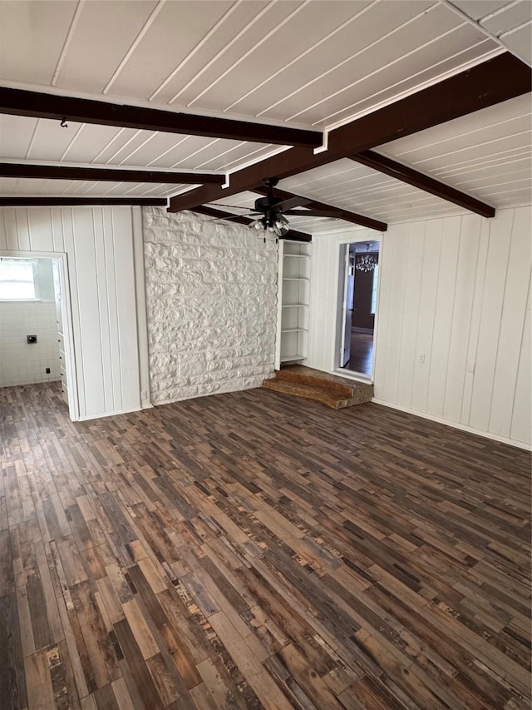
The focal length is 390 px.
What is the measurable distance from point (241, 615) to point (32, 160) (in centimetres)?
329

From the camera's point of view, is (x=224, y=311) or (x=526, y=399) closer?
(x=526, y=399)

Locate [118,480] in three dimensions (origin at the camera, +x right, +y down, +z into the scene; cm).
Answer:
(-131, 111, 347)

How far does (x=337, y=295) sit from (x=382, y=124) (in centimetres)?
408

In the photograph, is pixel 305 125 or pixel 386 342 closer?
pixel 305 125

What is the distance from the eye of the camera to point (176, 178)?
3520 mm

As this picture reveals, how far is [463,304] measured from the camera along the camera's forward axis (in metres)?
4.64

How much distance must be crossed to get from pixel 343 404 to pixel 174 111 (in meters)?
4.23

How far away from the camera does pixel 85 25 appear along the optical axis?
1377 mm

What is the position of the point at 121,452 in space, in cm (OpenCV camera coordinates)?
(-148, 100, 404)

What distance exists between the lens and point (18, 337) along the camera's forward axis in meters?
6.40

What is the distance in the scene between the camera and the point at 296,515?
2.96m

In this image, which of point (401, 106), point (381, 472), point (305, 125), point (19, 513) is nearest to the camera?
point (401, 106)

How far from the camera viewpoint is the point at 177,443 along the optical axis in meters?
4.28

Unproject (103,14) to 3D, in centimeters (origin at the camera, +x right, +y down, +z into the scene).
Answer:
(-55, -115, 133)

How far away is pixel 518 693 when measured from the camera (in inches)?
67.0

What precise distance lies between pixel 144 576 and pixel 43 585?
0.57m

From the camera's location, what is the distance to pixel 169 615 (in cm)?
207

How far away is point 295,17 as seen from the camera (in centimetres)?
141

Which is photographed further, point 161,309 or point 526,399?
point 161,309

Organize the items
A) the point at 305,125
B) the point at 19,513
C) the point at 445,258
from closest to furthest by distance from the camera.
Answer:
the point at 305,125
the point at 19,513
the point at 445,258

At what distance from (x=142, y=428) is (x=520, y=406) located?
427cm

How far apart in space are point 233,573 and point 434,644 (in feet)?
3.68
